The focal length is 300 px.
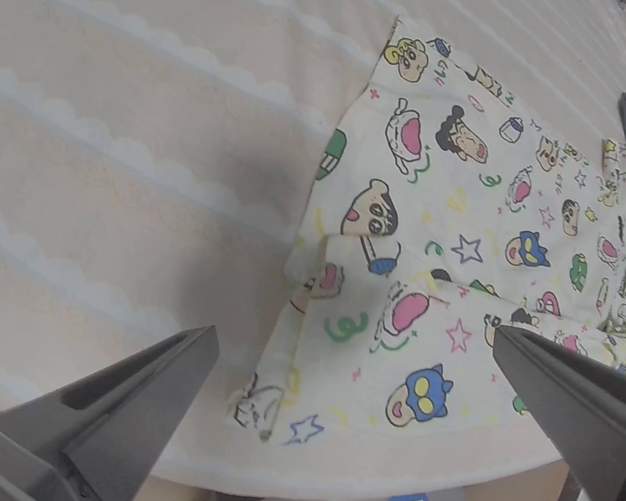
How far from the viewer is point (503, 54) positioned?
25.6 centimetres

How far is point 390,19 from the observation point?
8.33 inches

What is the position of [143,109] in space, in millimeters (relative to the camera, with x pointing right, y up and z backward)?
(-106, 80, -159)

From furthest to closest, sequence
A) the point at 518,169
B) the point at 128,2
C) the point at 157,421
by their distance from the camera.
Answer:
the point at 518,169, the point at 128,2, the point at 157,421

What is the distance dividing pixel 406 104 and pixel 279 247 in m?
0.135

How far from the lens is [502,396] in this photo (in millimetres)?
226

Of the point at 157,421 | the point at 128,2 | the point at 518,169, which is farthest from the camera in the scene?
the point at 518,169

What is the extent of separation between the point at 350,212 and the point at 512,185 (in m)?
0.173

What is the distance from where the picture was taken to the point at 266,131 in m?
0.181

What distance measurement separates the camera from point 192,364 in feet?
0.295

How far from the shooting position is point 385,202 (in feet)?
0.659

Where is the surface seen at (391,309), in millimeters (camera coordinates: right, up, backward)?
(48, -37, -186)

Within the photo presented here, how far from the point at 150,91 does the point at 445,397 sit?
0.287 m

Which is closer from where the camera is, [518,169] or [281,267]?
[281,267]

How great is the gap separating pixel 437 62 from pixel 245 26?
6.63 inches

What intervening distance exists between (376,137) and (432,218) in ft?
0.242

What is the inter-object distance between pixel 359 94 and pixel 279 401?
0.205 metres

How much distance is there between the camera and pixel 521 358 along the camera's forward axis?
74mm

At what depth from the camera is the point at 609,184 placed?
0.298 metres

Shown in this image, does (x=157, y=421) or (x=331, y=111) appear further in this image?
(x=331, y=111)

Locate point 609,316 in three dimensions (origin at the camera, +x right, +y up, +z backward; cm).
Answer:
(38.0, -10.9, -29.0)

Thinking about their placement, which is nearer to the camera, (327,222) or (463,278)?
(327,222)

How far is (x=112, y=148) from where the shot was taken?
15.5 centimetres
